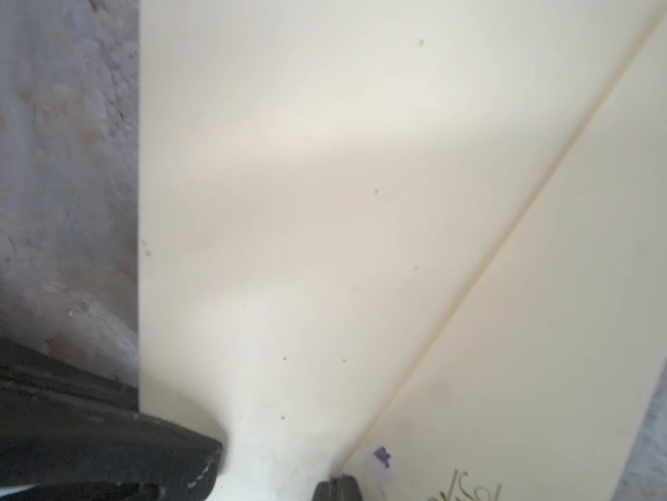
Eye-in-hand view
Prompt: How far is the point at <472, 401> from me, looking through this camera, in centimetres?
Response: About 8.3 centimetres

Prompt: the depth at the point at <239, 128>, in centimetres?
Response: About 8.8 centimetres

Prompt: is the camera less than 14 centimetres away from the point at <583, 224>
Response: Yes

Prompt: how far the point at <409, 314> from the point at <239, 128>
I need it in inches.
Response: About 2.2 inches

